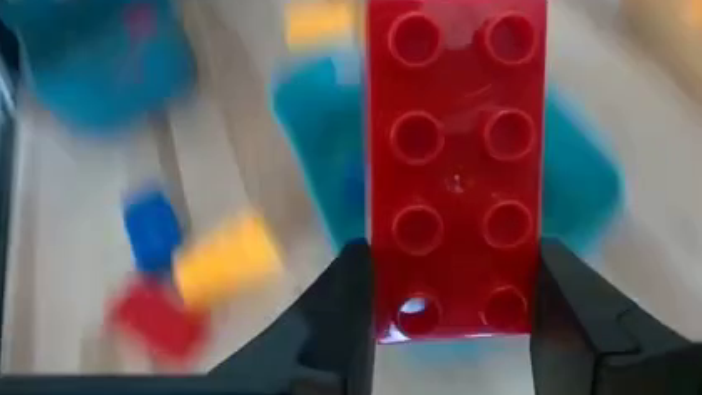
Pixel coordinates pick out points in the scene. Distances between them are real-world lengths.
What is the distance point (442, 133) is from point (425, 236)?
0.02m

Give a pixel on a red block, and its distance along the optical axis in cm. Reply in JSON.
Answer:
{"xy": [455, 168], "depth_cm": 9.3}

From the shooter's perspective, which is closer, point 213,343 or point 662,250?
point 662,250

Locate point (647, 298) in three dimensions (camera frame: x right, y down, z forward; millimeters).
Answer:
(164, 56, 290)

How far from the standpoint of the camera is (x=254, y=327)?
0.34 metres

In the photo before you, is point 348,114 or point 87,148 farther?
point 87,148

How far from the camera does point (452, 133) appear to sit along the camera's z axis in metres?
0.09

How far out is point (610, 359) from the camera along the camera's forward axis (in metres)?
0.06

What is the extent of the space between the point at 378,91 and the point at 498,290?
1.53 inches

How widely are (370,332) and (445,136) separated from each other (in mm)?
35

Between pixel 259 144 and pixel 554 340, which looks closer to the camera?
pixel 554 340

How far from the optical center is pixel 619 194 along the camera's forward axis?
0.795 ft

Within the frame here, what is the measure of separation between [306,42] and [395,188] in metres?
0.43

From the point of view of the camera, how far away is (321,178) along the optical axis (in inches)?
14.81

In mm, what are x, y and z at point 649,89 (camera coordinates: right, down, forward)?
(217, -78, 377)

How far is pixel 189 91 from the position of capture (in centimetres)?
49.1

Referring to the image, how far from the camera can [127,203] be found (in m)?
0.40

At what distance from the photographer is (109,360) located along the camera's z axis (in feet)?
1.15
